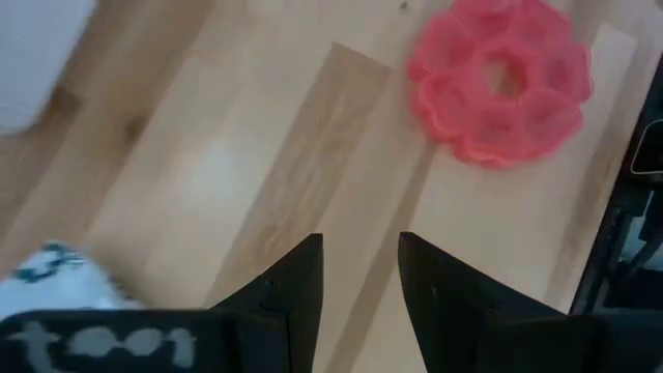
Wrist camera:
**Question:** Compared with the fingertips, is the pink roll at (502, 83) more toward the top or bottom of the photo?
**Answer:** top

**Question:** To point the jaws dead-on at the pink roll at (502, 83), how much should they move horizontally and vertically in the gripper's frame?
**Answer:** right 11.4 centimeters, then up 4.5 centimeters

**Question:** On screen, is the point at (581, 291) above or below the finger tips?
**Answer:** below

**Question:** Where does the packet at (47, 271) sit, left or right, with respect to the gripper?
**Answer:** left

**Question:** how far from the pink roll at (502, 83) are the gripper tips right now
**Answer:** 20.3 centimeters

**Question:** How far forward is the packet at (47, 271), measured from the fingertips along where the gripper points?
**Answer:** 5.6 centimeters

